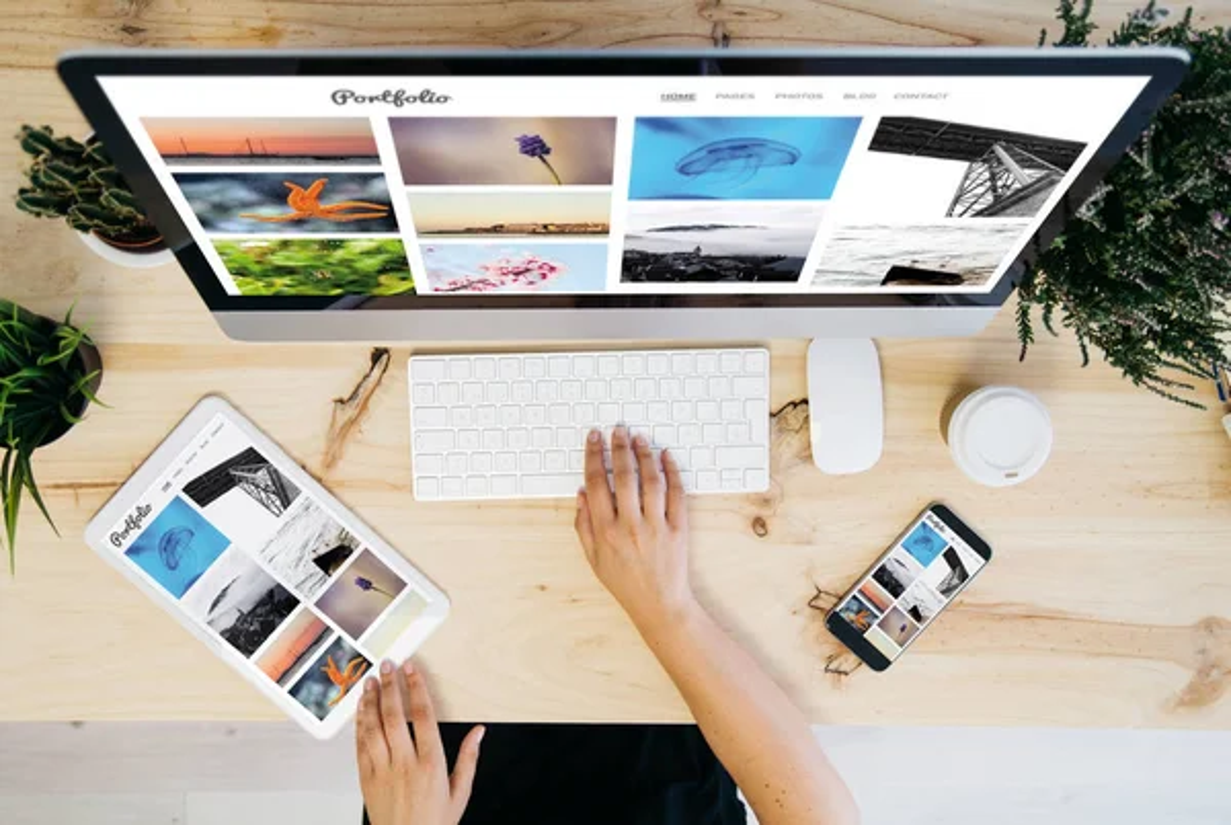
In reality, the tablet is 14.4 centimetres wide.
The span of the smartphone from edge to edge is 6.3 centimetres.
A ruler laid along the computer monitor would read about 54.5 centimetres.
